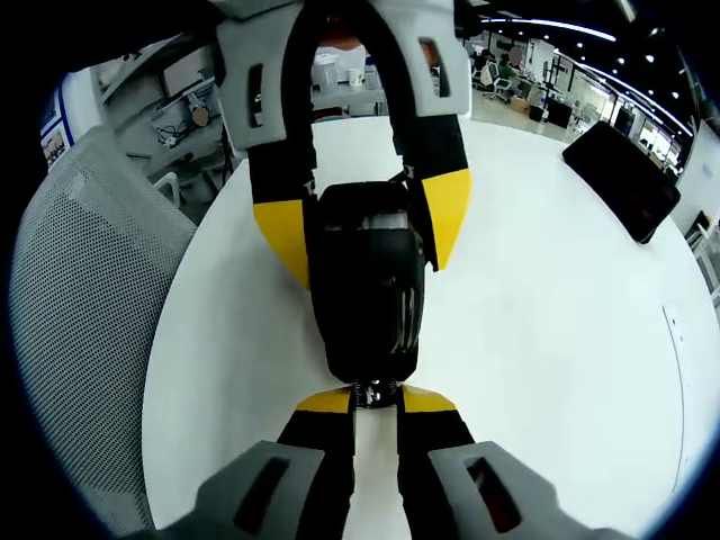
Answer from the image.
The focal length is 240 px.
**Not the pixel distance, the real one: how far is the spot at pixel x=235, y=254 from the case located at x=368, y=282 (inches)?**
6.5 inches

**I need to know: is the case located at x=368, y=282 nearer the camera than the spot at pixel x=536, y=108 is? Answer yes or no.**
yes

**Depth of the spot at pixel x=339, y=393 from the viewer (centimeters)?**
9.3 centimeters

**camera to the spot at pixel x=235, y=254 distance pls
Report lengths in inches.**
7.5 inches

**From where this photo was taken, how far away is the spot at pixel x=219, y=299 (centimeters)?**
16.5 centimeters

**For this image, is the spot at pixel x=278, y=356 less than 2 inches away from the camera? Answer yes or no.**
no

